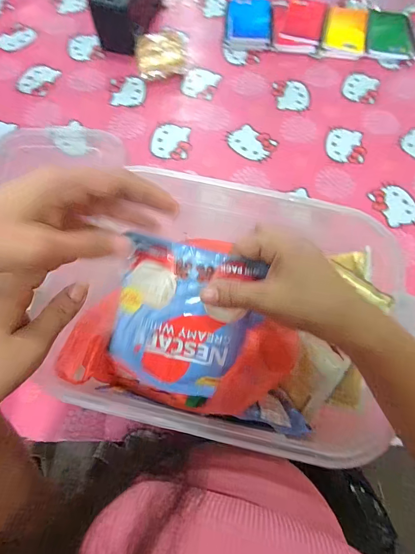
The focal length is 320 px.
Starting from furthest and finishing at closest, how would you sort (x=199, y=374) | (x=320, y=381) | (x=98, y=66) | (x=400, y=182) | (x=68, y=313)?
(x=98, y=66), (x=400, y=182), (x=320, y=381), (x=199, y=374), (x=68, y=313)

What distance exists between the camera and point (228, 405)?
26.5 cm

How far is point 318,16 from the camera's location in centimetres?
66.3

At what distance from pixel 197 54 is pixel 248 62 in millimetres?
107

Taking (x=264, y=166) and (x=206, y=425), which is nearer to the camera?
(x=206, y=425)

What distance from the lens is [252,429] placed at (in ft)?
0.97

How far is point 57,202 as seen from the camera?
199 mm

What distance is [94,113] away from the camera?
60.7 cm

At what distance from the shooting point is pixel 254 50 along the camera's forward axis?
65.6 centimetres

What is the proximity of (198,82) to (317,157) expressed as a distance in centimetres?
28.1

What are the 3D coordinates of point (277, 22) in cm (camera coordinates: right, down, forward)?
(14.6, -52.7, 65.7)

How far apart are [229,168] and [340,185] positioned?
19.7 centimetres

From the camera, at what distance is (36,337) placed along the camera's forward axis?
230 mm

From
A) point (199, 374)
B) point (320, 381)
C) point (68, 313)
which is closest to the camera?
point (68, 313)

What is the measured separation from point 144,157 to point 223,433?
46.6 cm

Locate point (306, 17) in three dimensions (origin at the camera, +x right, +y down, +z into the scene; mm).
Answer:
(208, -541, 662)

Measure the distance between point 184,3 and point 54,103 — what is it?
15.26 inches

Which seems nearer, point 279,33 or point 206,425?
point 206,425

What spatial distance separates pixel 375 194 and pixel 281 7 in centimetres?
46.7

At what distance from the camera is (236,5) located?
2.262 feet

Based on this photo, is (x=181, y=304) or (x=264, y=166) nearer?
(x=181, y=304)

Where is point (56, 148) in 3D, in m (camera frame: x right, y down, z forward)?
(-0.268, -0.229, 0.569)

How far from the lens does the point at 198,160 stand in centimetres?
56.3
